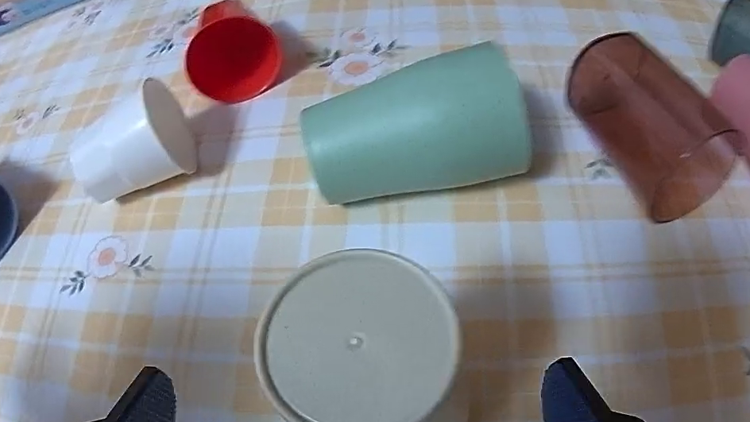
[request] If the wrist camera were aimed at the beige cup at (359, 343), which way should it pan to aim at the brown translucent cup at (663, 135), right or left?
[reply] Right.
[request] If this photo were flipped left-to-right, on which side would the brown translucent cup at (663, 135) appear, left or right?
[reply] Left.
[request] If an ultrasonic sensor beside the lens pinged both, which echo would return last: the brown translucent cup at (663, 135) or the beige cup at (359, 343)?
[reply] The brown translucent cup.
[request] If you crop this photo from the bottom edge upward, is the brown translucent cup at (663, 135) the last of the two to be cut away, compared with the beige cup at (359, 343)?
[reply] Yes.
